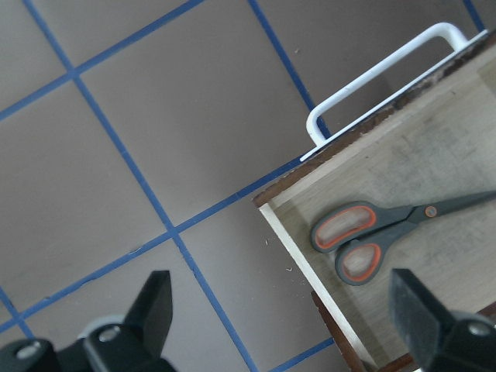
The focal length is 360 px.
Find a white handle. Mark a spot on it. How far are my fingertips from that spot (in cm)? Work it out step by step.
Where the fingertips would meet: pixel (280, 272), depth ≈ 15.9 cm
White handle: pixel (445, 30), depth ≈ 32.4 cm
Forward = object depth − fingertip depth = 32.4 − 15.9 = 16.5 cm
Right of the fingertips ≈ 16.0 cm
Down from the fingertips ≈ -17.7 cm
Total distance = √(forward² + right² + down²) = √(16.5² + 16.0² + (-17.7)²) = 29.0 cm
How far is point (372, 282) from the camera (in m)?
0.358
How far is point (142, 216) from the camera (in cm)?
46.9
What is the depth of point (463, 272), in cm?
35.7
